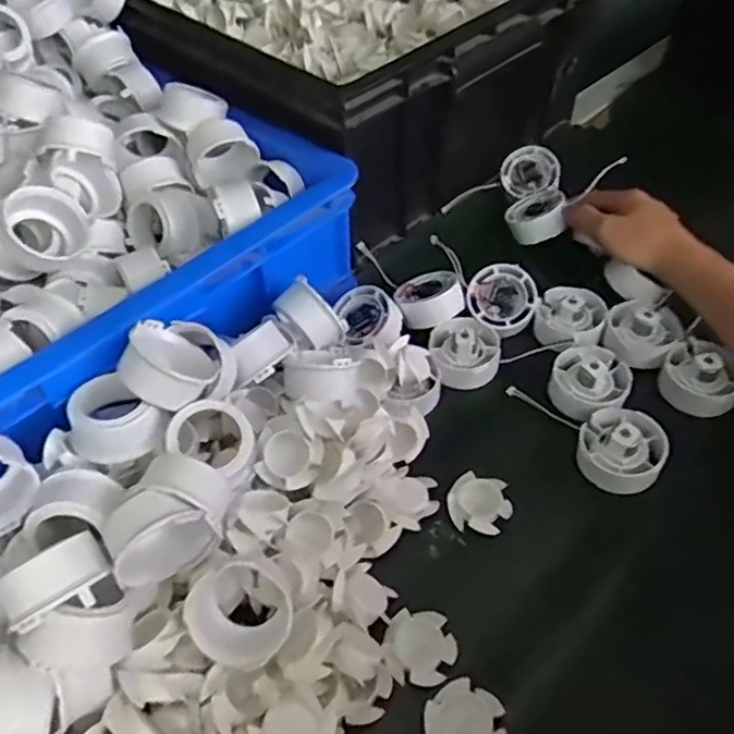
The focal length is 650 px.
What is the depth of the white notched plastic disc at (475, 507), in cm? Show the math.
Edge pixels: (446, 503), (511, 504)
True size ≈ 4.3 cm
Size in pixels = √((511 − 446)² + (504 − 503)²) = 65 px
Distance = focal length × true size / size in pixels = 650 × 4.3 / 65 = 43.0 cm
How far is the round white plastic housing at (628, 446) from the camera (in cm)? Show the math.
Edge pixels: (575, 451), (670, 451)
True size ≈ 6.4 cm
Size in pixels = 670 − 575 = 95 px
Distance = focal length × true size / size in pixels = 650 × 6.4 / 95 = 43.8 cm
